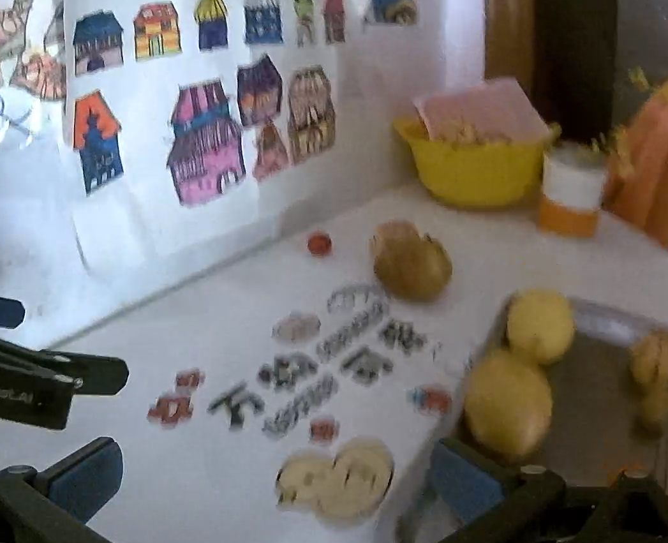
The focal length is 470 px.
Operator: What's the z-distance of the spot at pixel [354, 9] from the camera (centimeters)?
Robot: 50.3 cm
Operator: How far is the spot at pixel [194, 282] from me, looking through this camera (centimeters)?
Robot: 44.9 cm
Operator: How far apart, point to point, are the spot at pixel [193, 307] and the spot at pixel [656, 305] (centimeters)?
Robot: 46.6 cm
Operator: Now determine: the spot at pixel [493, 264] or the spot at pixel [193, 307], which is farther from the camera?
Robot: the spot at pixel [493, 264]
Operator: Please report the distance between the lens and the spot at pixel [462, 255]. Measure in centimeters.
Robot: 49.7 cm
